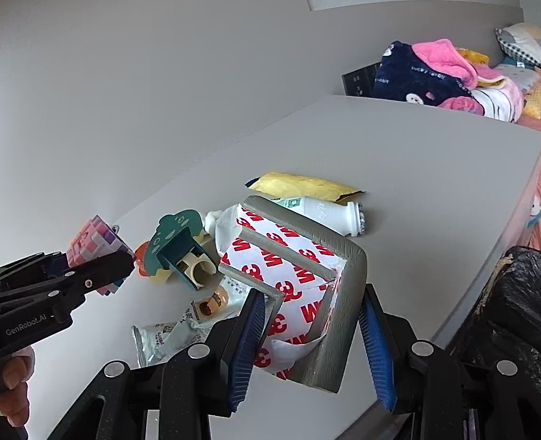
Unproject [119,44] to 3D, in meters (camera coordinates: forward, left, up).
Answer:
(0.382, 0.269, 0.293)

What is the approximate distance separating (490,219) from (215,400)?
0.27 m

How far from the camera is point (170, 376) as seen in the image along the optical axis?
66 mm

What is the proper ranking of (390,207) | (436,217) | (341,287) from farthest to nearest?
(390,207) → (436,217) → (341,287)

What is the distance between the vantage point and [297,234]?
11.3 centimetres

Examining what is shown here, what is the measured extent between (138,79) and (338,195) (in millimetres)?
398

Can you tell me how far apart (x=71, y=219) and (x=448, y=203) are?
582 millimetres

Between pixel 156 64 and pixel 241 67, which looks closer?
pixel 156 64

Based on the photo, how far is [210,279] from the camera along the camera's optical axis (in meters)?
0.28

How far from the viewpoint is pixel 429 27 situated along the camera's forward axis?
0.75 meters

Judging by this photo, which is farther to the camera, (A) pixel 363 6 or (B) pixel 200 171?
(A) pixel 363 6

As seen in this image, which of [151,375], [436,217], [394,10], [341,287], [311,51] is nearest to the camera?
[151,375]

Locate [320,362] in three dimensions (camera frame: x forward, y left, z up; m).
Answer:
(0.091, -0.016, -0.049)

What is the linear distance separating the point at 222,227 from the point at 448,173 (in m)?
0.26

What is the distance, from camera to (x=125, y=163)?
47.3cm

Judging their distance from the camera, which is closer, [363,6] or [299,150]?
[299,150]

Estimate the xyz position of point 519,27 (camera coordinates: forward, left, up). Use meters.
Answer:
(1.003, -1.493, 1.244)

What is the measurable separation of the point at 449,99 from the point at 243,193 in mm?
476

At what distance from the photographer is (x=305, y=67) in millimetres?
589

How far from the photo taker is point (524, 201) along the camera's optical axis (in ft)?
0.84

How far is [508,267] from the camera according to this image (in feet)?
0.88

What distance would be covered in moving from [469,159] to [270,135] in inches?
14.32

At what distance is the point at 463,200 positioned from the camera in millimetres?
249
